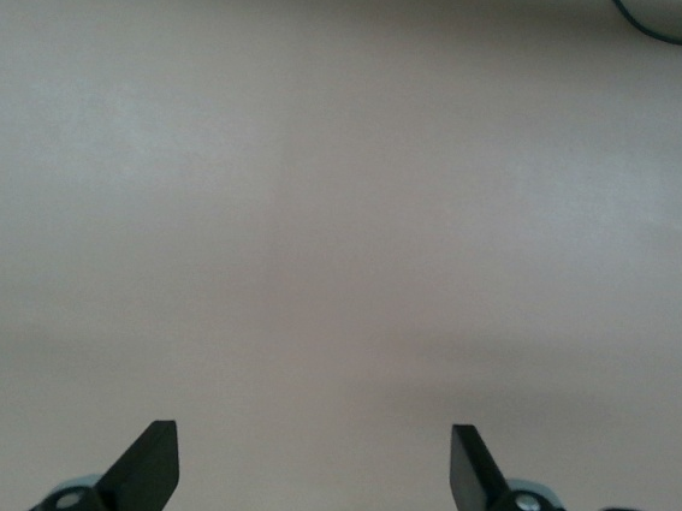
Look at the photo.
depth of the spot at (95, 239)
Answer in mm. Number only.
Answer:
564
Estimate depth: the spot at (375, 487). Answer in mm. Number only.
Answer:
602
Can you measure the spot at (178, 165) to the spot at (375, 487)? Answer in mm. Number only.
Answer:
479
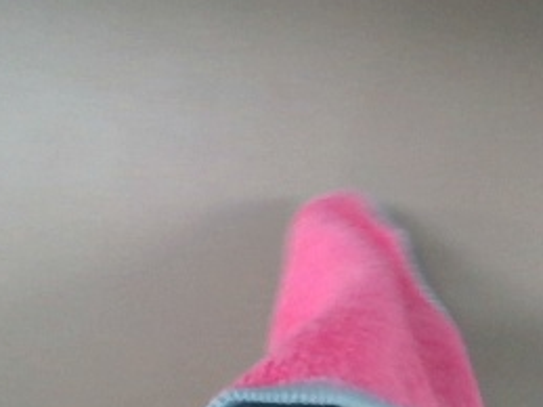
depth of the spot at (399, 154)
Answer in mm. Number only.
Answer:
431
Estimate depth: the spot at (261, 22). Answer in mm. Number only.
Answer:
439
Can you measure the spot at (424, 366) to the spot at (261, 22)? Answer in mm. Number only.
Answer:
269
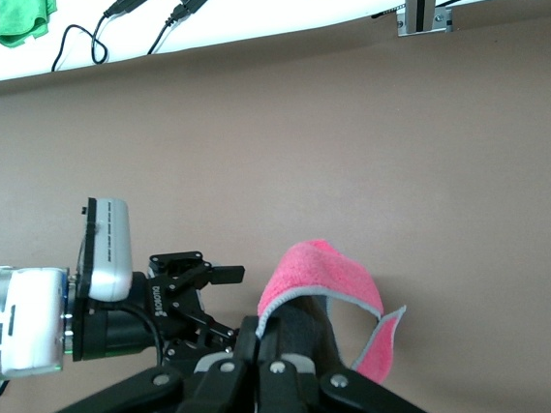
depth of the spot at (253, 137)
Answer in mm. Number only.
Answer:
646
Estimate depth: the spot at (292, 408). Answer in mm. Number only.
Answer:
92
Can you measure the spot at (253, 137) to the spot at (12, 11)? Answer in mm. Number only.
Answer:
749
